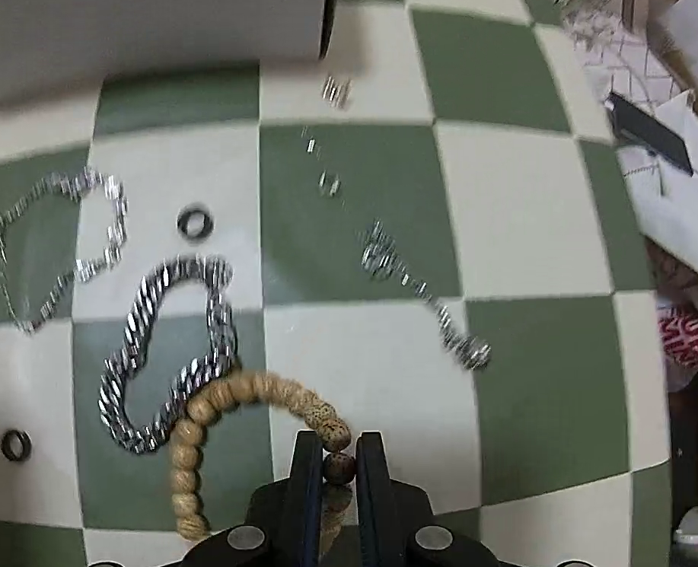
Find the real distance, not the image one, between the spot at pixel (x=550, y=113) and the spot at pixel (x=625, y=393). [metres] Just the number.
0.163

Which lies at a shorter distance from the camera: the spot at pixel (x=550, y=113) or the spot at pixel (x=136, y=233)?
spot at pixel (x=136, y=233)

what is distance of the spot at pixel (x=625, y=393) to the camera
[metres] Just the number.
0.206

